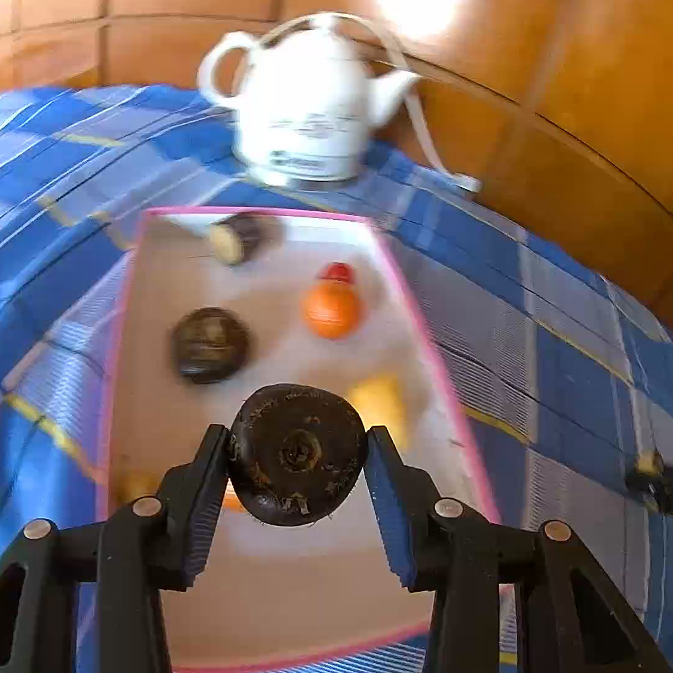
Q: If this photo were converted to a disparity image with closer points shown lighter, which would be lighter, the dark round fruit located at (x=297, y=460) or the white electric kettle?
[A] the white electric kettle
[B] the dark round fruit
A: B
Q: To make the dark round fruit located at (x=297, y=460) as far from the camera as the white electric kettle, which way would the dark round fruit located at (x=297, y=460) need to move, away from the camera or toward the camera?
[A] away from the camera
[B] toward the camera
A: A
